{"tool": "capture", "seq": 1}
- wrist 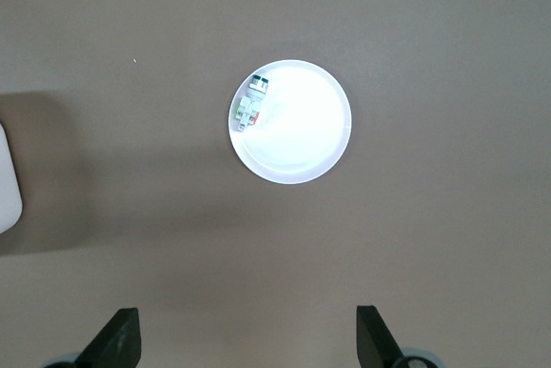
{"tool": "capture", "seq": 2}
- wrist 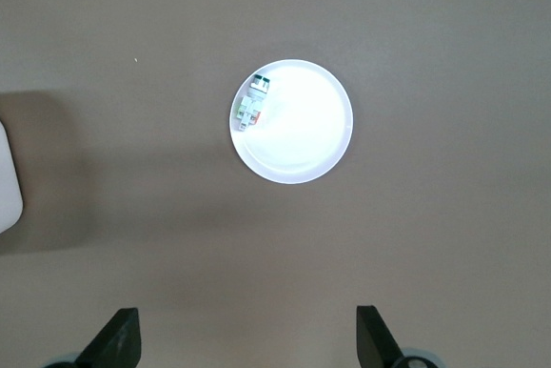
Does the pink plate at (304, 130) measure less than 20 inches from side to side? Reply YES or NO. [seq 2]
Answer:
YES.
